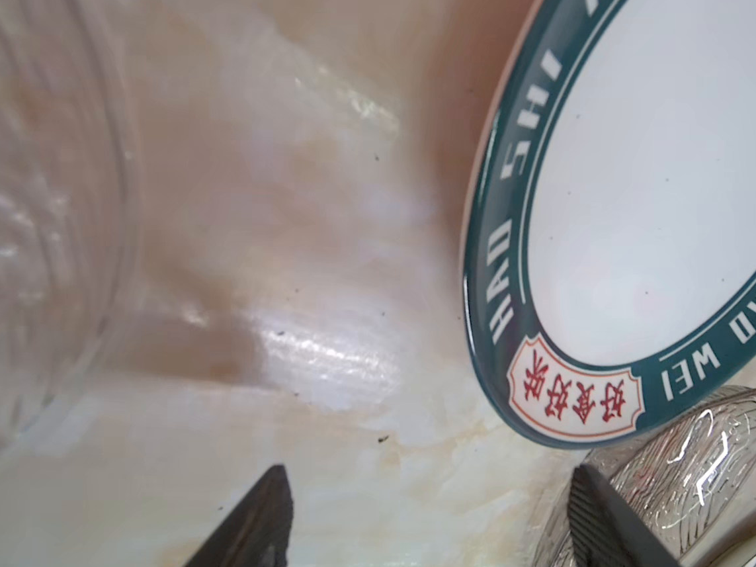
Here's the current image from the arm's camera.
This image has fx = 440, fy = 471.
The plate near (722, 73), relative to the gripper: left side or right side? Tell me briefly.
Looks like right.
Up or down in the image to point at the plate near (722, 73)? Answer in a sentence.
The answer is up.
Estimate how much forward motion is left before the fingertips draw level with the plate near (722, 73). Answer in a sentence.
I'd say 2.7 inches.
